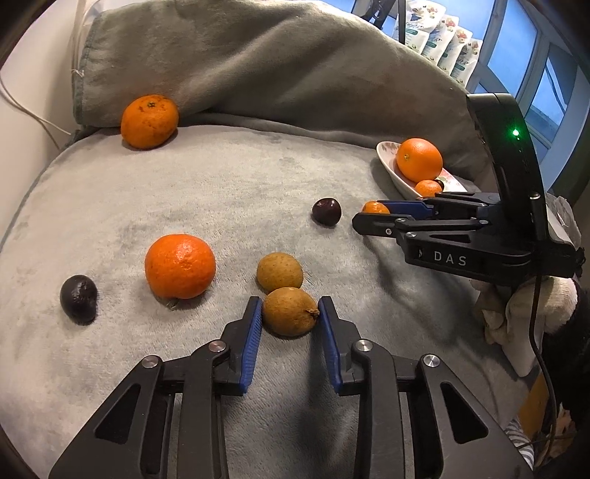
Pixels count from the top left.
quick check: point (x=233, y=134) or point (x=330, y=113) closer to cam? point (x=233, y=134)
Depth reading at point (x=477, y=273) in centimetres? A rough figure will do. 9
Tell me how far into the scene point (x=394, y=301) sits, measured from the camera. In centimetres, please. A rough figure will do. 15
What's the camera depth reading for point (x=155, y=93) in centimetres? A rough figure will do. 20
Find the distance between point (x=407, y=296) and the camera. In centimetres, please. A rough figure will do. 15
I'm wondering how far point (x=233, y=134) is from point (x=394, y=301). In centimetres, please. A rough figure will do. 25
